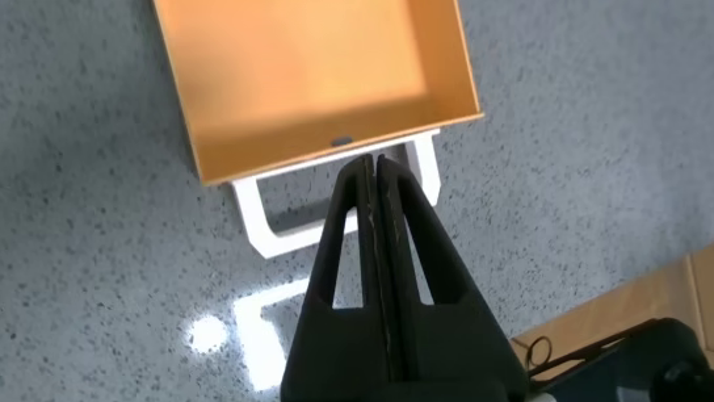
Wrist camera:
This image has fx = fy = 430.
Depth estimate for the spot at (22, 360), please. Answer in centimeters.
Around 25.3 centimeters
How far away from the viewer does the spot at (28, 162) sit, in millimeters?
Around 251 millimeters
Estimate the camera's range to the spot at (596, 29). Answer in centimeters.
Around 42.3 centimeters
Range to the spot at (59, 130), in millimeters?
Around 256 millimeters
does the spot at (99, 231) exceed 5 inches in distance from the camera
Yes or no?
Yes
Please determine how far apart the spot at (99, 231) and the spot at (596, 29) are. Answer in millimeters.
Around 473 millimeters
